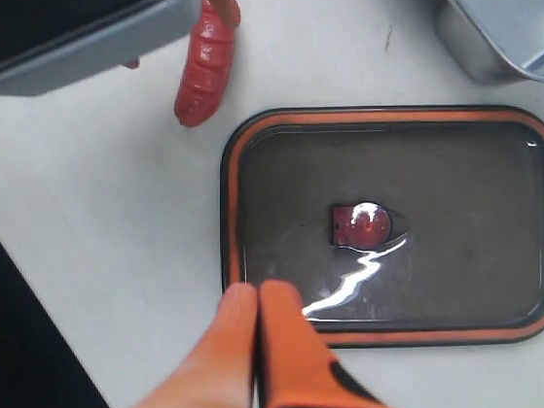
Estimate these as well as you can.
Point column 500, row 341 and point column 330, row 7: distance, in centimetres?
24.5 centimetres
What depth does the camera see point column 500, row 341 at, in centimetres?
31.7 centimetres
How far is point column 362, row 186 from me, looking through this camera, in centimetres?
31.9 centimetres
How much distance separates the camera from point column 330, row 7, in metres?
0.317 metres
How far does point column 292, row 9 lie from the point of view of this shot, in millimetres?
315 millimetres
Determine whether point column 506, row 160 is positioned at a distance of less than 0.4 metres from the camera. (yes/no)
yes
